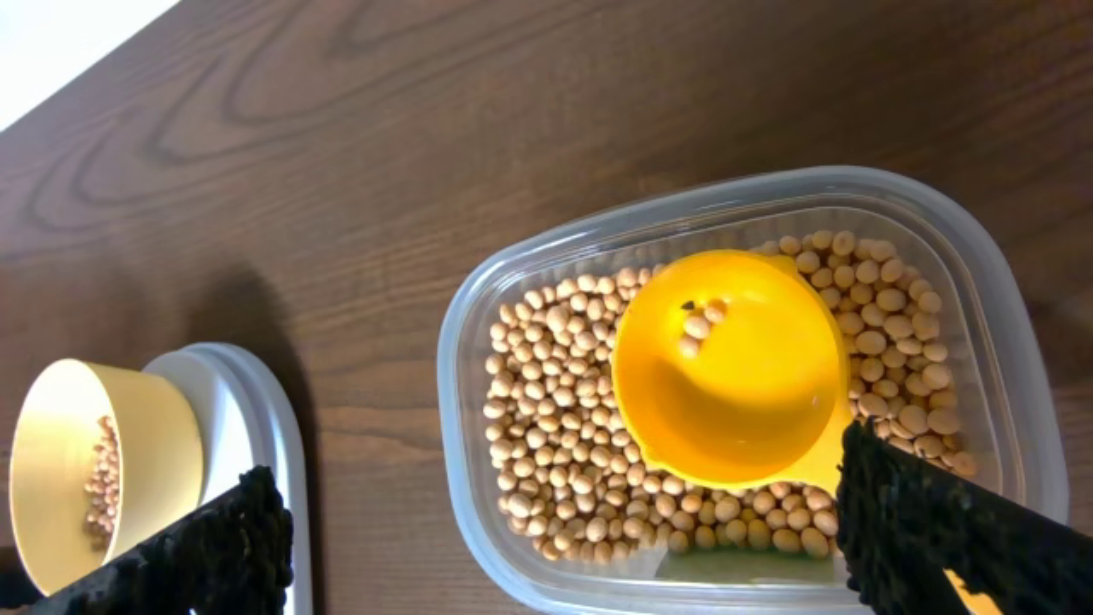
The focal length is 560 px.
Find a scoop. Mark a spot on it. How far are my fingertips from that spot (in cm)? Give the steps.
Where the fingertips would meet: pixel (540, 508), depth ≈ 9.5 cm
Scoop: pixel (726, 369), depth ≈ 17.6 cm
Ahead = object depth - fingertip depth = 17.6 - 9.5 = 8.1 cm
Right of the fingertips ≈ 5.9 cm
Down from the fingertips ≈ -1.4 cm
Distance = √(ahead² + right² + down²) = √(8.1² + 5.9² + (-1.4)²) = 10.1 cm
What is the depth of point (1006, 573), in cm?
6.2
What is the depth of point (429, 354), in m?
0.284
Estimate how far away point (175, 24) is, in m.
0.414
